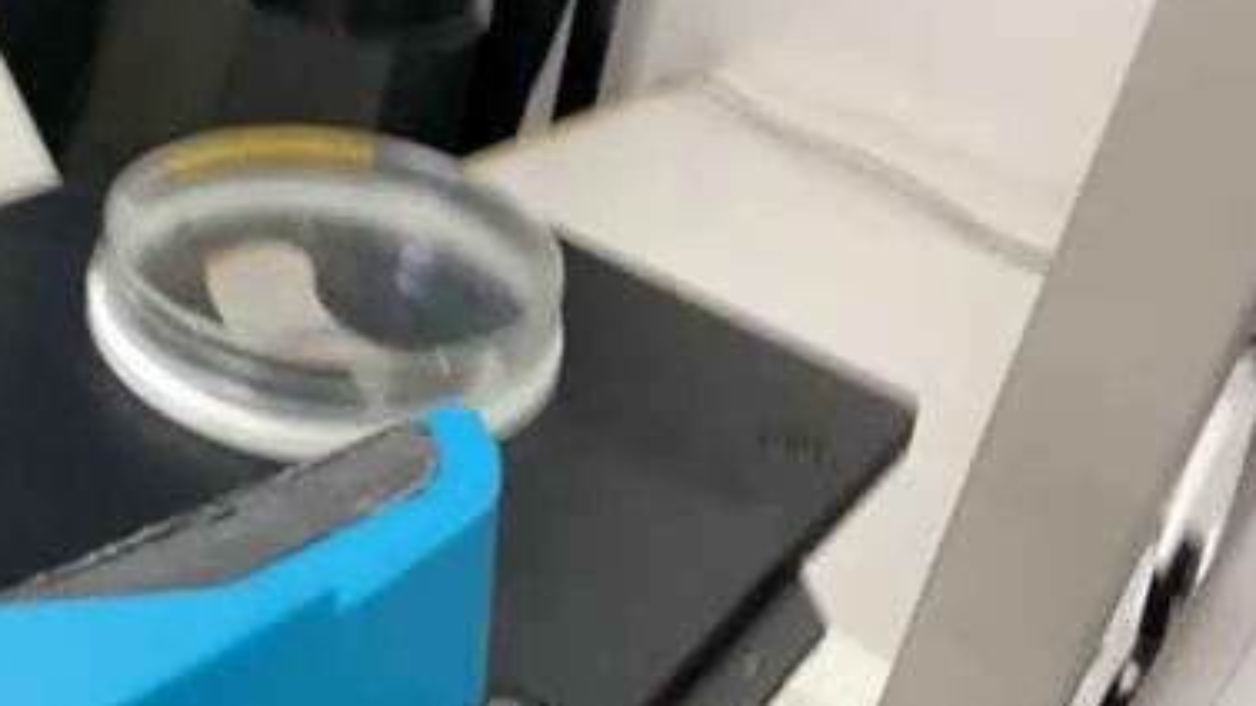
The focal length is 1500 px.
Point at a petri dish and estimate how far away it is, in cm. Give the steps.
Position in the image: (331, 284)
Endpoints: (84, 294), (561, 294)
Size in pixels = 561 - 84 = 477 px
Actual size: about 9.3 cm
Distance from the camera = focal length * actual size / size in pixels = 1500 * 9.3 / 477 = 29.2 cm
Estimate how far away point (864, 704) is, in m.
0.26
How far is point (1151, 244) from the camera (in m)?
0.18
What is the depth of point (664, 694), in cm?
24.3
